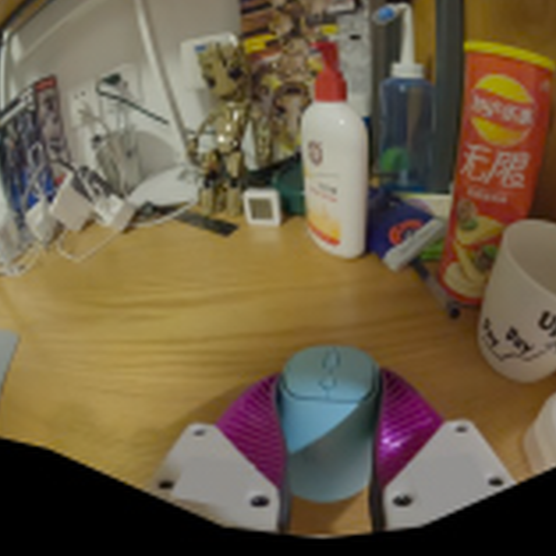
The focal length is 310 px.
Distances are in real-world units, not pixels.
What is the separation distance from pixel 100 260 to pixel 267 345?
281mm

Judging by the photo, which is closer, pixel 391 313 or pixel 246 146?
pixel 391 313

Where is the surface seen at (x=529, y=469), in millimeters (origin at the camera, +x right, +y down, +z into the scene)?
(151, 129, 114)

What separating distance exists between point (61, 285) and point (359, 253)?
1.261 feet

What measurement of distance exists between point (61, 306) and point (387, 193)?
0.420m

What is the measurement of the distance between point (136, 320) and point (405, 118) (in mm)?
370

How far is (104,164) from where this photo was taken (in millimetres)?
433

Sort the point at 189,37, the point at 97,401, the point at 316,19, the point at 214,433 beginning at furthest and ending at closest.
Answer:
the point at 189,37
the point at 316,19
the point at 97,401
the point at 214,433

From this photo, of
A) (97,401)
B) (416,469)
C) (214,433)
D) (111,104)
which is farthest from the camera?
(111,104)

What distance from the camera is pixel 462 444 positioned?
0.074 meters

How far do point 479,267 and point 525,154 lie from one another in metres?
0.097

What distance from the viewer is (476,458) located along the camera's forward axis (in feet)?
0.216

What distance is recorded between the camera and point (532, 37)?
123 millimetres

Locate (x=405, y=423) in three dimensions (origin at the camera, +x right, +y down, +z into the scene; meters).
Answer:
(0.043, 0.053, 0.095)

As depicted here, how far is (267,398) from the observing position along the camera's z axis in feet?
0.400

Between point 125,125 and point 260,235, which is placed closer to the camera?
point 260,235

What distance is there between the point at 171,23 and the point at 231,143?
0.283m

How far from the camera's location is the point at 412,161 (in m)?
0.353

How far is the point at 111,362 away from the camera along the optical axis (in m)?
0.240

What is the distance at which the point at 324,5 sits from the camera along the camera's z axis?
0.306m

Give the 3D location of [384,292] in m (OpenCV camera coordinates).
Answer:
(0.093, 0.013, 0.263)

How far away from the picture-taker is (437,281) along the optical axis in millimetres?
250

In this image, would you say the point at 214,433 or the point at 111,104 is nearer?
the point at 214,433
